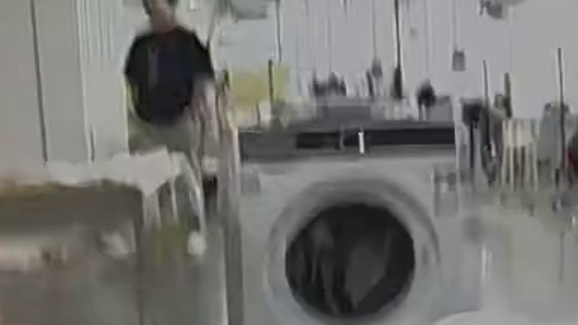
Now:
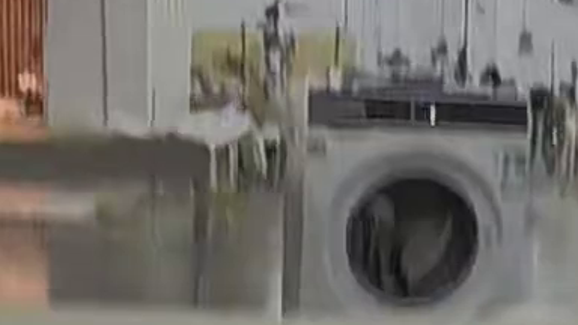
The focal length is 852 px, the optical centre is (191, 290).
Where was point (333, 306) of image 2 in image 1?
out of view
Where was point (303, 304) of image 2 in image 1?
out of view
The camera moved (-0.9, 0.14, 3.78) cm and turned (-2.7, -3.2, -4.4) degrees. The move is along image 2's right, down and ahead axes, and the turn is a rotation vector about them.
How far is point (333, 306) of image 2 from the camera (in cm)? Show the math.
In image 1: out of view, so can't triangulate
Depth by eye: about 217.7 cm
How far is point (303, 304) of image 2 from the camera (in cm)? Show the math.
In image 1: out of view, so can't triangulate
Depth by eye: about 219.4 cm
